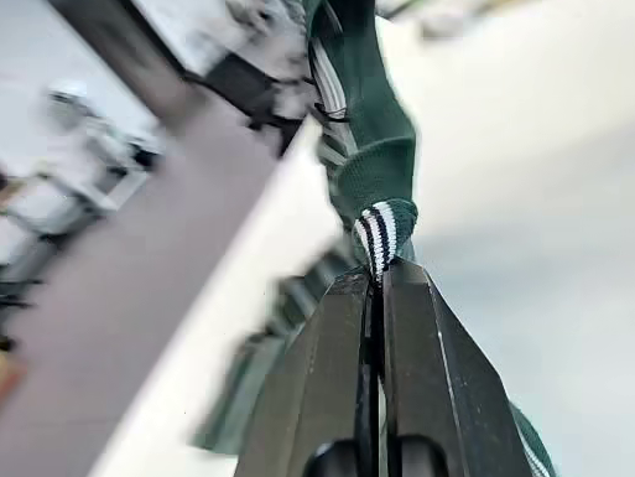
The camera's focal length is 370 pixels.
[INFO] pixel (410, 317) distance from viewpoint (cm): 6.5
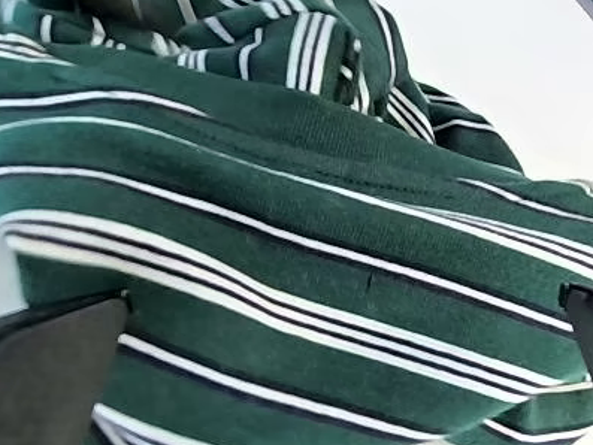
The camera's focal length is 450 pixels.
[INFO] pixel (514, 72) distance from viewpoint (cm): 28.8
